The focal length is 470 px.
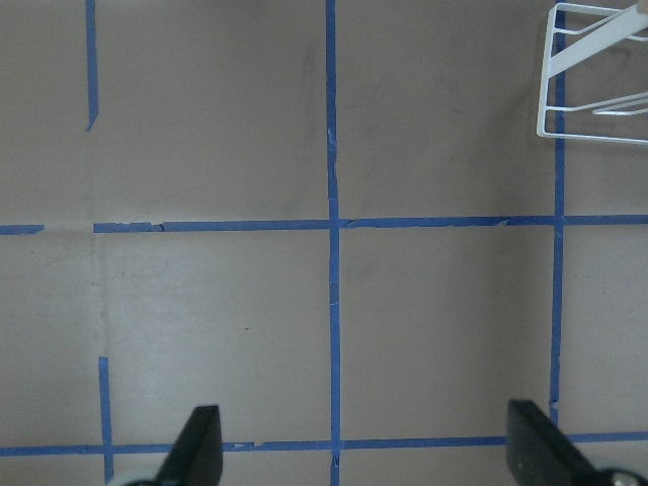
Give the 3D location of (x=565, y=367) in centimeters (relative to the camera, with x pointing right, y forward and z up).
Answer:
(25.8, 50.7, -13.4)

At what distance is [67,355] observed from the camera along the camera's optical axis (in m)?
0.497

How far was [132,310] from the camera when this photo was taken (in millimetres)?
494

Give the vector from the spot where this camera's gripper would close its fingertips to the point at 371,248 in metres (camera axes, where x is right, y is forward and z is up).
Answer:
(0.035, 0.334, 0.052)

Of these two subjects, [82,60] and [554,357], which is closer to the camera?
[82,60]

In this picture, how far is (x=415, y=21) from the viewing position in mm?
478

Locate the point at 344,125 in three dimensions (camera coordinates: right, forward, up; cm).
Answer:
(1.9, 48.4, 12.1)

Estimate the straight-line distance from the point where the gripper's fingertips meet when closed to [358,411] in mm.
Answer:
368

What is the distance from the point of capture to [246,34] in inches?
18.73

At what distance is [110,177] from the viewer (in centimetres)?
48.4

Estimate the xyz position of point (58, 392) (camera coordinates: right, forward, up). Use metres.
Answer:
(-0.285, 0.499, -0.159)

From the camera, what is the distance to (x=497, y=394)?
0.508 m

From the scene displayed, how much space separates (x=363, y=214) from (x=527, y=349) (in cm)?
22.8

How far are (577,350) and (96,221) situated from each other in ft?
1.728

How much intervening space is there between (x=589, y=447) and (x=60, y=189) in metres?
0.629

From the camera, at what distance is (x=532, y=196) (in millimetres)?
492

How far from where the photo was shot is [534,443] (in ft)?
0.412

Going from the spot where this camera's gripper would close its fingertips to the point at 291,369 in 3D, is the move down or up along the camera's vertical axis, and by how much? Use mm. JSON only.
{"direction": "down", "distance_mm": 77}

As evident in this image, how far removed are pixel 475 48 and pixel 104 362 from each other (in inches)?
19.92

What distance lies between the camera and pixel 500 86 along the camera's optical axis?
19.03 inches

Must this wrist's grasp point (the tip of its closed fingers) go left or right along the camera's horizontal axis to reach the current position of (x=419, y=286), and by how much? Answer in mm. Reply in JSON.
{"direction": "right", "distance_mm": 87}

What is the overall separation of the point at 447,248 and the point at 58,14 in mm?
462

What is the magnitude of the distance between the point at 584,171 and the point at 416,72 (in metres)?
0.204
